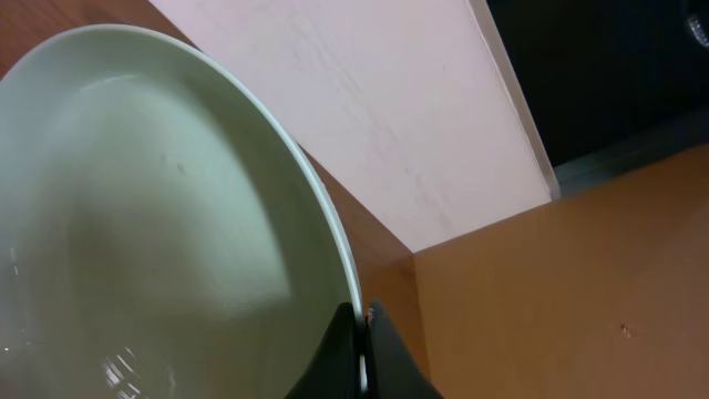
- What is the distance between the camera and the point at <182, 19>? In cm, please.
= 49.2
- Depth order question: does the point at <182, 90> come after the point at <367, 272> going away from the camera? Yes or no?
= No
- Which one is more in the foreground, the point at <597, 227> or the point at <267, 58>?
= point at <267, 58>
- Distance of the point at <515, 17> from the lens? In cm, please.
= 57.1
